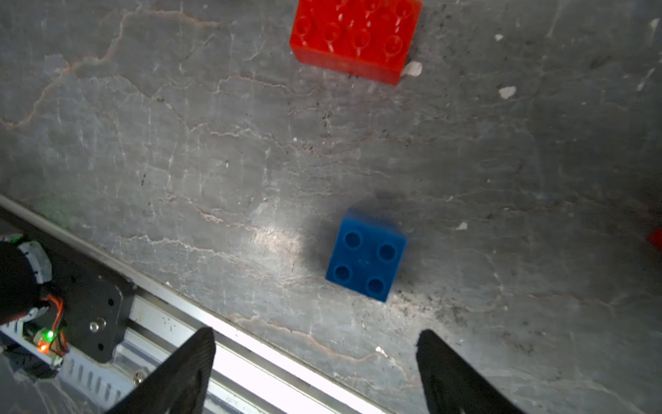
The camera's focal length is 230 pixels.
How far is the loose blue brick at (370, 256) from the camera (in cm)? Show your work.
Physical span ≈ 3.1 cm
Opposite edges: (334, 244), (398, 266)
Span in pixels = √((398 - 334)² + (266 - 244)²) = 68 px
Distance from the camera = focal length × physical span / span in pixels = 230 × 3.1 / 68 = 10.5 cm
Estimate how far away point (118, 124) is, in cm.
17.9
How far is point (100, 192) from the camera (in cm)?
18.9
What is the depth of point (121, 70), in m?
0.17
